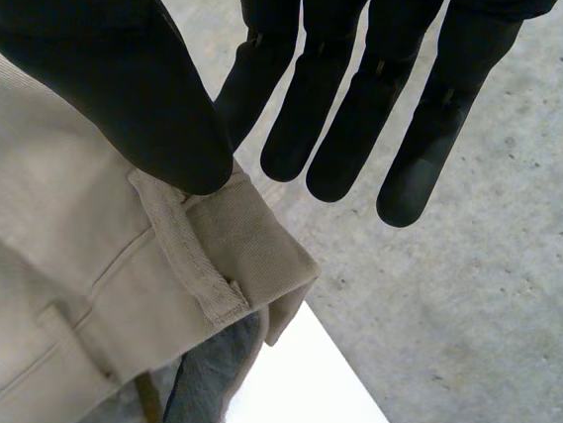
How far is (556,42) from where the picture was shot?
526 millimetres

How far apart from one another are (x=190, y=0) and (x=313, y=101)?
0.815 m

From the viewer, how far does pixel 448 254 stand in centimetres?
57.9

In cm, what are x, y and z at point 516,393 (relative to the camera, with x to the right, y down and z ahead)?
(32.4, 25.1, 53.4)

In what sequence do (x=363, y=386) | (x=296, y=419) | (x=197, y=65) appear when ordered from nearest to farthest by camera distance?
(x=296, y=419) → (x=363, y=386) → (x=197, y=65)

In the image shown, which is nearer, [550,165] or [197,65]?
[550,165]

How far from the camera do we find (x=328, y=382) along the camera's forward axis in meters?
0.565

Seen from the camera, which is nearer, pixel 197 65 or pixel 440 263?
pixel 440 263

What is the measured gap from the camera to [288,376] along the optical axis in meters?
0.507

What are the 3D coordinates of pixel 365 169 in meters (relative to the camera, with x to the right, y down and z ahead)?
(0.137, -0.068, 0.638)

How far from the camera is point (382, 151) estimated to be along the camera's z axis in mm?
626

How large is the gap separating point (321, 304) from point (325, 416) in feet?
0.657

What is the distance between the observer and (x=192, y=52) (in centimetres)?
80.6

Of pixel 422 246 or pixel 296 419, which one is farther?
pixel 422 246

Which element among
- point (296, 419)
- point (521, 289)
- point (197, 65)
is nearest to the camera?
point (296, 419)

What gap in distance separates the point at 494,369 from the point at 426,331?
3.91 inches

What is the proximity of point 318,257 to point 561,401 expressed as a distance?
0.389 m

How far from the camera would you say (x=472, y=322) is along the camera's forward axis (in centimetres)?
56.1

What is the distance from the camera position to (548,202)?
52.4 cm

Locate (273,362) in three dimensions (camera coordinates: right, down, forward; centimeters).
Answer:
(-1.0, 19.6, 50.5)

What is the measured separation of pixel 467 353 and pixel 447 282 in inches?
4.07

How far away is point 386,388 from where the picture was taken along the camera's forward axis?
61.8cm

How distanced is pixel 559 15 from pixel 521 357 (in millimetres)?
467
